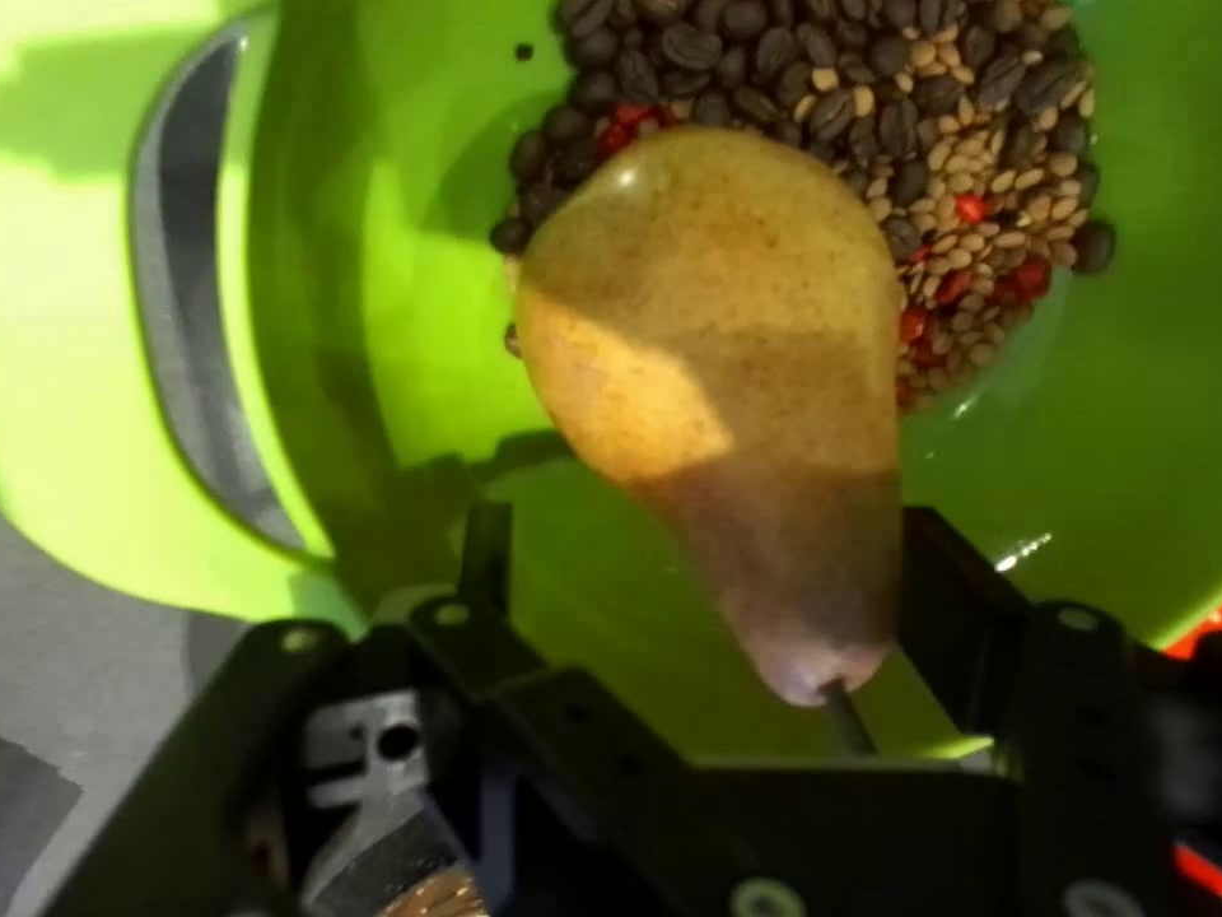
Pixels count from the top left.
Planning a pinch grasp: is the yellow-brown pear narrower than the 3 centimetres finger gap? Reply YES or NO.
NO
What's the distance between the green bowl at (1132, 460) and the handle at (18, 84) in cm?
Around 20.0 centimetres
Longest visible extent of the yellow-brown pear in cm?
Around 7.6 centimetres
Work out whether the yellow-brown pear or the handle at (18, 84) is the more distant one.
The yellow-brown pear
